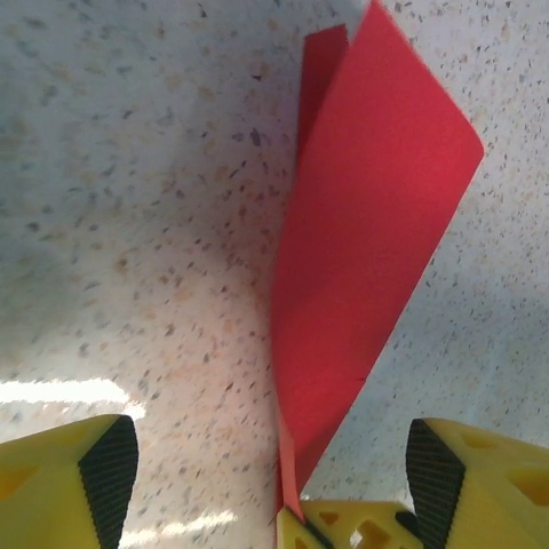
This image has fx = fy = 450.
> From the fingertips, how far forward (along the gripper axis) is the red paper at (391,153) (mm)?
92
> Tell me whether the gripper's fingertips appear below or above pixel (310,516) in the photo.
above
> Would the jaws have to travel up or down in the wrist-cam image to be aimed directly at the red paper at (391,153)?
up
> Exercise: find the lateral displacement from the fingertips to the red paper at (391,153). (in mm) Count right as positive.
+42
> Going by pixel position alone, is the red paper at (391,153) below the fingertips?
no
